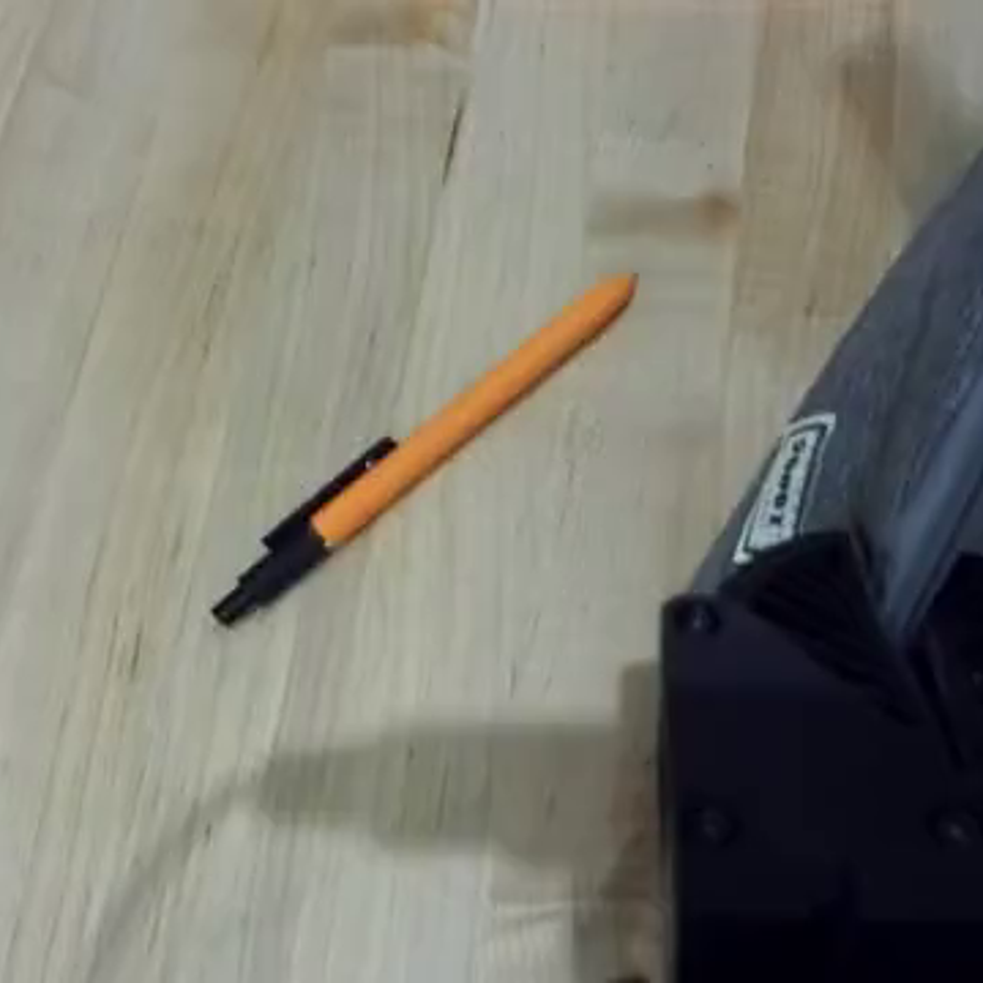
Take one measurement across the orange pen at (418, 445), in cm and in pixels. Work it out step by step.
Actual size ≈ 14.4 cm
Endpoints: (214, 615), (624, 276)
Size in the image = √((624 - 214)² + (615 - 276)²) = 532 px
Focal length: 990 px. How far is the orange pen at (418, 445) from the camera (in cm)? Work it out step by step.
Distance from the camera = focal length × actual size / size in the image = 990 × 14.4 / 532 = 26.8 cm
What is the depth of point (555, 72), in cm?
31.8
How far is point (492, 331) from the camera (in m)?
0.29
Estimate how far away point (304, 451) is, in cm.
27.7
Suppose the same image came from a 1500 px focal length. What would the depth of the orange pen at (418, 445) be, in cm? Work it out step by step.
Distance from the camera = focal length × actual size / size in the image = 1500 × 14.4 / 532 = 40.6 cm
